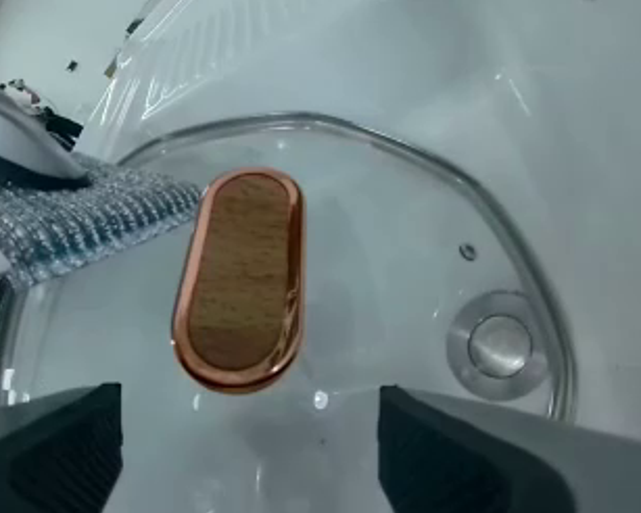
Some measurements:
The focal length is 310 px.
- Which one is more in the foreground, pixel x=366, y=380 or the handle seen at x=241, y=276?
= handle seen at x=241, y=276
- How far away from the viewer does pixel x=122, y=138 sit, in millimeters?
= 209
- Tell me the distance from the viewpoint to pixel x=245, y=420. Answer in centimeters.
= 21.4
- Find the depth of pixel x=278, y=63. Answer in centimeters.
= 20.2
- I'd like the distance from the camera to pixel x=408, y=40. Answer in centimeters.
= 19.1
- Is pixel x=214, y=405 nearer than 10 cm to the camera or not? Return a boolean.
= false
